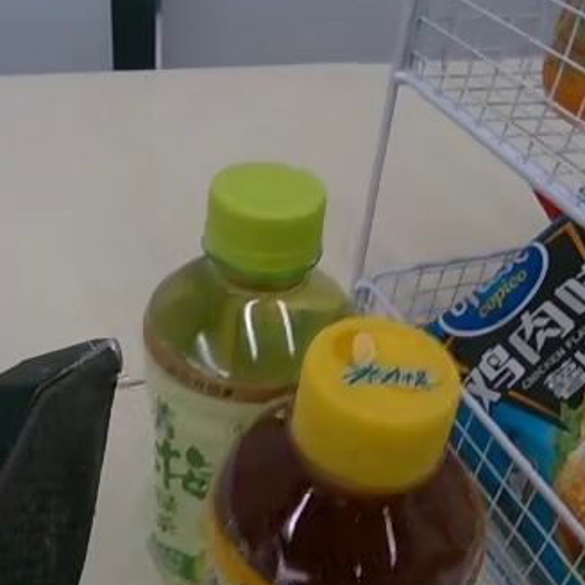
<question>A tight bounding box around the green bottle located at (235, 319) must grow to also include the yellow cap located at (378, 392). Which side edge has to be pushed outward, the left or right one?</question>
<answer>right</answer>
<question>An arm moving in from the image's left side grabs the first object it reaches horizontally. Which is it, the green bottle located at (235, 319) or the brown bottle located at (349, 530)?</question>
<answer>the green bottle</answer>
